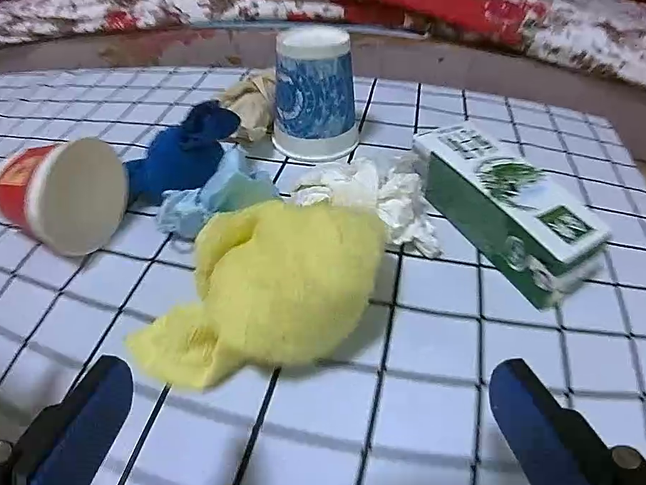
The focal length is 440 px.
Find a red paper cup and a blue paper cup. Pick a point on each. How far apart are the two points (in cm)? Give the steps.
Red paper cup: pixel (59, 198), depth: about 21.2 cm
Blue paper cup: pixel (314, 94), depth: about 28.7 cm
Gap across the image: about 15.9 cm
Depth gap = 28.7 - 21.2 = 7.5 cm
Total distance = sqrt(gap across the image^2 + depth gap^2) = sqrt(15.9^2 + 7.5^2) = 17.6 cm
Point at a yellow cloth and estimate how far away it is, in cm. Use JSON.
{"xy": [275, 291], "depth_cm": 16.5}
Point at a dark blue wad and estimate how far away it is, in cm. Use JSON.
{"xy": [182, 152], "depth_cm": 25.9}
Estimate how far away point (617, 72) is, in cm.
39.2
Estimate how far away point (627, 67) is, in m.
0.390
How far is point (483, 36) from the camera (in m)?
0.425
